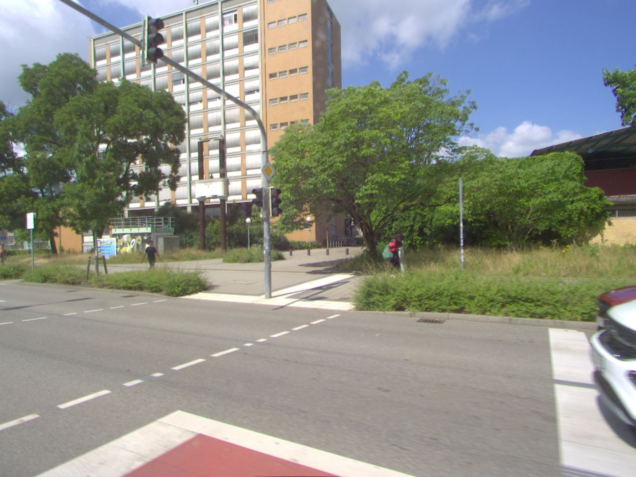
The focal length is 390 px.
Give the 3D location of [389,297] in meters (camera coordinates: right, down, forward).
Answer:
(1.65, 1.31, 9.17)

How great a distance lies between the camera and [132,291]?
43.9ft

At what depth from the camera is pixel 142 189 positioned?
1585 inches

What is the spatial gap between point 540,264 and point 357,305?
27.6 feet

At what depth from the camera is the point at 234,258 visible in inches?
1016

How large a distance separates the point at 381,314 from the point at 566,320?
3485 millimetres

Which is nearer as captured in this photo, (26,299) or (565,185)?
(26,299)

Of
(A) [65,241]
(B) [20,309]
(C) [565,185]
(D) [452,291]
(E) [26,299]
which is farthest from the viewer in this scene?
(A) [65,241]

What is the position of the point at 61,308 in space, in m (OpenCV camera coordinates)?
(-6.90, 1.81, 10.10)

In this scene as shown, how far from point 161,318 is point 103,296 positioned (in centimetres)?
564

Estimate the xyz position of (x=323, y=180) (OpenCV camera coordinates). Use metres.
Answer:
(0.17, -1.99, 13.92)

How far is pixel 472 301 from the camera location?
8331 millimetres

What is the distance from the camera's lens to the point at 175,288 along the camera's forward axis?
12531mm

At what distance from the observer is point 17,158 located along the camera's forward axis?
1503 inches

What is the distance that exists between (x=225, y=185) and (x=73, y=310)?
27.1m

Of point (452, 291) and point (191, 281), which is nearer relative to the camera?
point (452, 291)

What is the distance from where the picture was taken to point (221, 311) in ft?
31.5

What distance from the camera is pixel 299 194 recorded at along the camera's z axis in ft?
50.1

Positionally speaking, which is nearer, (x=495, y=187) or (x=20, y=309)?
(x=20, y=309)

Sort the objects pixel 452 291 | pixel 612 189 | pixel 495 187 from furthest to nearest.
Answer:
1. pixel 612 189
2. pixel 495 187
3. pixel 452 291

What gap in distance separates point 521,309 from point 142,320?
7.86 meters

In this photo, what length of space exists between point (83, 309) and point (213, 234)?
31.2 metres

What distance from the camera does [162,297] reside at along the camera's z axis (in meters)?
12.5
